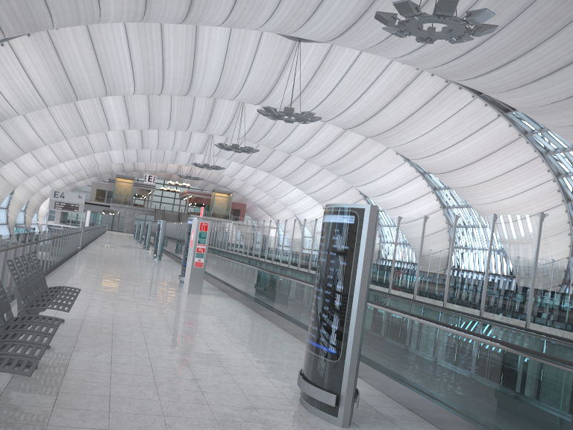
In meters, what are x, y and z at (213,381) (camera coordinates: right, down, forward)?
(-0.74, 1.67, 6.59)

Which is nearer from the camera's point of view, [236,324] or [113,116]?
[236,324]

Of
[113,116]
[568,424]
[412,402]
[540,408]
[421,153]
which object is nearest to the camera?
[568,424]

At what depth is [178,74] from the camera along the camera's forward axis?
44.4 metres

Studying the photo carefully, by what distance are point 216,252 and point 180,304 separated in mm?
15798

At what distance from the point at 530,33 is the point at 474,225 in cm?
2320

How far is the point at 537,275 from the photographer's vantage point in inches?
298

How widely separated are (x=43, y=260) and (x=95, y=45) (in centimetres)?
2819

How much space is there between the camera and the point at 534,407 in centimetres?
491

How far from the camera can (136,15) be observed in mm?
30054

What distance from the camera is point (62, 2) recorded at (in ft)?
88.5

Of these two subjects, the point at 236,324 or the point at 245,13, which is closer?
the point at 236,324

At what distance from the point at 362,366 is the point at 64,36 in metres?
36.5

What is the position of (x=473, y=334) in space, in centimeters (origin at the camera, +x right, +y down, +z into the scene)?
(162, 104, 579)

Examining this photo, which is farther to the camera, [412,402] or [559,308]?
[559,308]

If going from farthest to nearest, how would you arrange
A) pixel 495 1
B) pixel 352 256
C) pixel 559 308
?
pixel 495 1
pixel 559 308
pixel 352 256

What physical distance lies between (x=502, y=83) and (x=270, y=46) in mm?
14976

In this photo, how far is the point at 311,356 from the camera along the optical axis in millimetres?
5993

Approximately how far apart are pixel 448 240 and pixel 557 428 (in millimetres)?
5173

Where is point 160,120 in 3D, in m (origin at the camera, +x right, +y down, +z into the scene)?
(-12.05, -9.04, 63.17)

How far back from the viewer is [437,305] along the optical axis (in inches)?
359

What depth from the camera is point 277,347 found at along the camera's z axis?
30.7 ft

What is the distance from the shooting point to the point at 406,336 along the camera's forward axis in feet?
23.3
